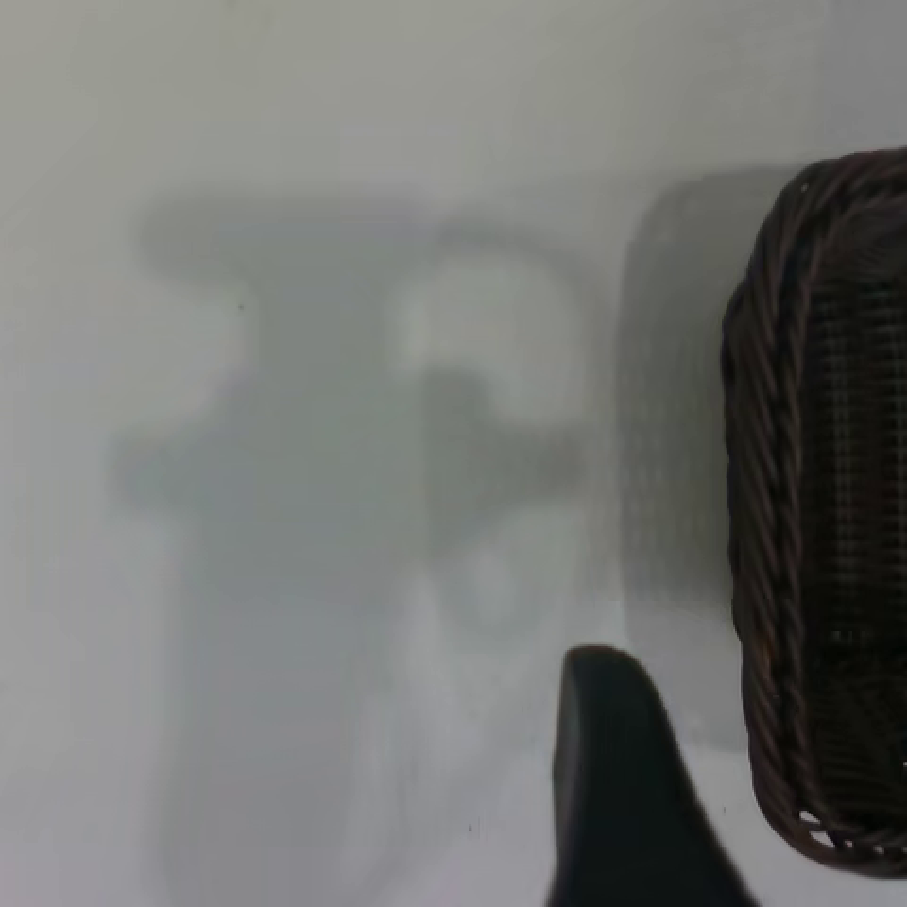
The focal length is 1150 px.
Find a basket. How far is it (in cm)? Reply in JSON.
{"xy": [834, 329], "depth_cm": 39.6}
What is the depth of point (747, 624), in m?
0.338
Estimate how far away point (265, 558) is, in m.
0.412
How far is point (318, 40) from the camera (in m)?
0.398
